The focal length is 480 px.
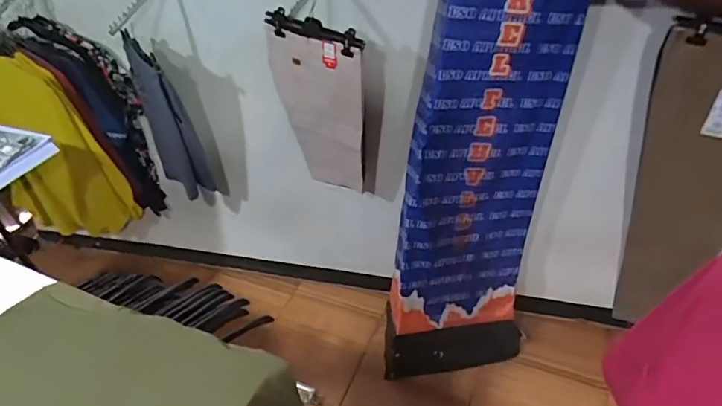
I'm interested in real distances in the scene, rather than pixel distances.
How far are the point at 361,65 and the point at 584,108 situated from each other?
1.930 feet

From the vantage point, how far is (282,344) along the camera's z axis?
1696mm

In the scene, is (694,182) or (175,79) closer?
(694,182)

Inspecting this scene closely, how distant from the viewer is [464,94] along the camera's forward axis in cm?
117.4

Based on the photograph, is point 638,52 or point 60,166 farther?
point 60,166

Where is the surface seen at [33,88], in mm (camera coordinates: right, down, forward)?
(-1043, -367, 1530)

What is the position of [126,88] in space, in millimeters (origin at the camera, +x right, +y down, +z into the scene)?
(-829, -404, 1700)

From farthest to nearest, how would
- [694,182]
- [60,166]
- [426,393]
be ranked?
[60,166] > [426,393] > [694,182]

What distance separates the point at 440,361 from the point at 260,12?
1.226 metres

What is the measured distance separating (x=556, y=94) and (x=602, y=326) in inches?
35.21

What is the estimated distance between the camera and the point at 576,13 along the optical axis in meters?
1.023

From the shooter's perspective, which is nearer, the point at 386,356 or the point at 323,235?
the point at 386,356

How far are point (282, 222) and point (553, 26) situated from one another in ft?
3.903

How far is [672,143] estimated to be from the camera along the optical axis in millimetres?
1227

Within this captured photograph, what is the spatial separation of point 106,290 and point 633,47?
136.9 cm

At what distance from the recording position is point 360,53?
127.6cm

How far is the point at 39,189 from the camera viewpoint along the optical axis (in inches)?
71.83

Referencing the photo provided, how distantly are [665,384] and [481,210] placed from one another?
44.84 inches

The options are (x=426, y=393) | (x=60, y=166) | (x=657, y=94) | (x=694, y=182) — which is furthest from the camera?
(x=60, y=166)

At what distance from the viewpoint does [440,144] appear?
1256 mm

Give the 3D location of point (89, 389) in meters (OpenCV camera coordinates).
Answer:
(-0.311, 0.214, 0.551)

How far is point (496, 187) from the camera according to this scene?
1.356m

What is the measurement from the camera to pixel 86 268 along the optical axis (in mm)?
2320
